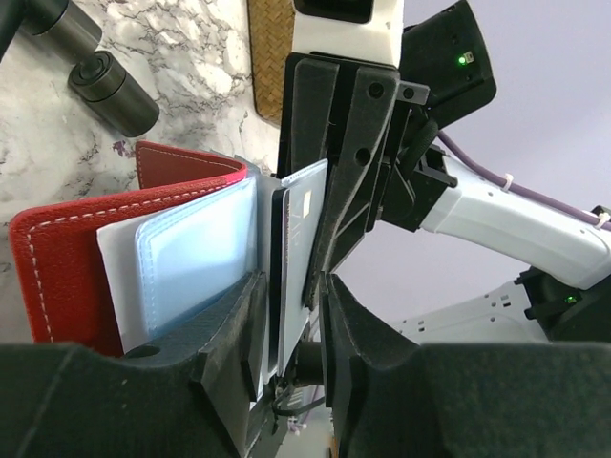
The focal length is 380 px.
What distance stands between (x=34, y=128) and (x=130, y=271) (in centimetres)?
13.5

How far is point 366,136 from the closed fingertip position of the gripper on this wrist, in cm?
8.5

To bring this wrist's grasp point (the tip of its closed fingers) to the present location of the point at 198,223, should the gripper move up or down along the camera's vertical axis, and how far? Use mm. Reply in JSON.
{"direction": "up", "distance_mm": 22}

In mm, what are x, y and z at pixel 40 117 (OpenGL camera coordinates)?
(-128, 55, -177)

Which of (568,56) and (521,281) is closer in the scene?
(521,281)

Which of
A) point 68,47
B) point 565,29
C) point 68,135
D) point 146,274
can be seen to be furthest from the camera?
point 565,29

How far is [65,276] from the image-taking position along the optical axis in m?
0.09

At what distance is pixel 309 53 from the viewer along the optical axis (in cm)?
20.1

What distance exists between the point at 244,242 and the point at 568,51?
0.82 m

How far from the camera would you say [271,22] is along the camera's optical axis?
1.416 feet

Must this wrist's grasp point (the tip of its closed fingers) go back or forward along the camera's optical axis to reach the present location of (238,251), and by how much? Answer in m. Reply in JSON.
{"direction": "back", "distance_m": 0.021}

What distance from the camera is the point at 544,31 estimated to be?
688 mm

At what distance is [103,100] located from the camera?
7.62 inches

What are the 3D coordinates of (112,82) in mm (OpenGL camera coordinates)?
(-101, 78, -190)

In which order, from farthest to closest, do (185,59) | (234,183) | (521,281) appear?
(521,281) > (185,59) > (234,183)

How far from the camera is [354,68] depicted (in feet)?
0.62

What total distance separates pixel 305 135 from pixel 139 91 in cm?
9.8

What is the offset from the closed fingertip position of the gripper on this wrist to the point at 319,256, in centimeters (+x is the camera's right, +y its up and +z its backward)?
(1.2, 0.8, -3.6)

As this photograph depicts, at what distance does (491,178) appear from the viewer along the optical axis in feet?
1.10

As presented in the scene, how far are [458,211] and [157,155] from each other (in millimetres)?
247

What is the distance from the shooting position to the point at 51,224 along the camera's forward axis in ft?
0.27

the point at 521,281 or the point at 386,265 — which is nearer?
the point at 521,281

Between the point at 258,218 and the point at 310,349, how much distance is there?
1.459 ft

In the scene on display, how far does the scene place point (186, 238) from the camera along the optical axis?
0.10 metres

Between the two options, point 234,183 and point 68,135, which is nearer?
point 234,183

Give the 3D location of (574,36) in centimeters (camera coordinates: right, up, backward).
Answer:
(48.4, 35.9, -67.5)
